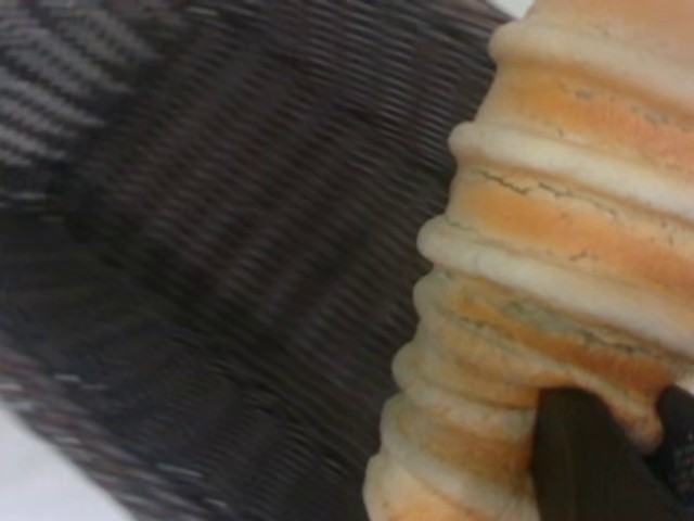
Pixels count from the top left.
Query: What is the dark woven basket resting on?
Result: The basket is on a white surface.
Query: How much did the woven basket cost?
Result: Can't tell from the photo.
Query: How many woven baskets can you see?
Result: One.
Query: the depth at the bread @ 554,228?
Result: 11.1 cm
